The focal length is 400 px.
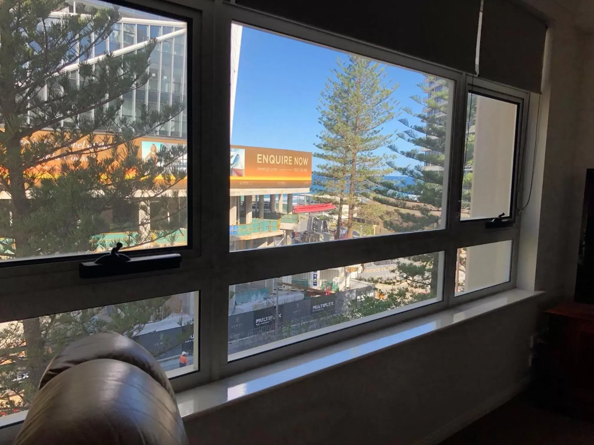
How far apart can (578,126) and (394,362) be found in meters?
2.45

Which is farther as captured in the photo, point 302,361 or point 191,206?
point 302,361

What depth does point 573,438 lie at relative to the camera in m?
2.36

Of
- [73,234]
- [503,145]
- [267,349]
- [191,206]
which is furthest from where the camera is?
[503,145]

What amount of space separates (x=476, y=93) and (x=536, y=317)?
5.52 ft

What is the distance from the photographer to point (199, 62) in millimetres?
1311

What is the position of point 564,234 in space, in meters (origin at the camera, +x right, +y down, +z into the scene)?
(2.09, 0.10, 3.14)

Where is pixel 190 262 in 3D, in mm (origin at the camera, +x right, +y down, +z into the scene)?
(-359, 135, 1349)

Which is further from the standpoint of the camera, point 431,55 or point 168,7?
point 431,55

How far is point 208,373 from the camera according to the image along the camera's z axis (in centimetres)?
144

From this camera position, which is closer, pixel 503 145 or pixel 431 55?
pixel 431 55

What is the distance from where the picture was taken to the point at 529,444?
2278 mm

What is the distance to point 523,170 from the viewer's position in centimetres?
288

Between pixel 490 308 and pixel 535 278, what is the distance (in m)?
0.67

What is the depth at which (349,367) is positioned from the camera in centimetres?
171

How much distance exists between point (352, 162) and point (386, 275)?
679 millimetres

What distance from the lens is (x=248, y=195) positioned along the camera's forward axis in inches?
59.6

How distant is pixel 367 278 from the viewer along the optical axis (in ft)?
6.82

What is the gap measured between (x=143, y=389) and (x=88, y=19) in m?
1.00

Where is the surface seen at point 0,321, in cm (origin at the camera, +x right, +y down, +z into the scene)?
(-76, 25, 103)

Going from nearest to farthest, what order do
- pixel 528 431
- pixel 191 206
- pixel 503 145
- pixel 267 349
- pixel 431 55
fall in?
pixel 191 206 → pixel 267 349 → pixel 431 55 → pixel 528 431 → pixel 503 145

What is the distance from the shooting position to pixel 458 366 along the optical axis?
2.34m

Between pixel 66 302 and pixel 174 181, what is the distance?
0.48 meters
